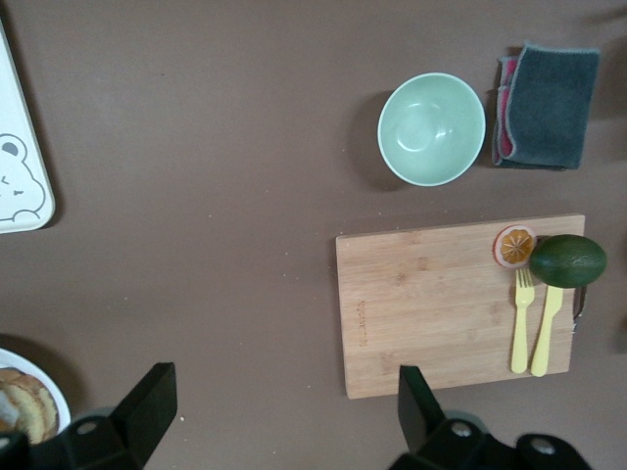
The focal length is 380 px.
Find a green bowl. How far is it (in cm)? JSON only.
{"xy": [432, 128], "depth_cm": 44.9}
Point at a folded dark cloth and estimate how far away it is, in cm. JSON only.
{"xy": [547, 105], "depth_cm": 44.8}
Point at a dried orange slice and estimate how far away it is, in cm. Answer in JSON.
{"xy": [514, 246], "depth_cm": 48.9}
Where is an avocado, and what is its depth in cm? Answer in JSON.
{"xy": [568, 260], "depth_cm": 44.2}
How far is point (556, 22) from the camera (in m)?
0.442
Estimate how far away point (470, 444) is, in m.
0.098
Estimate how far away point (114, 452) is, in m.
0.094
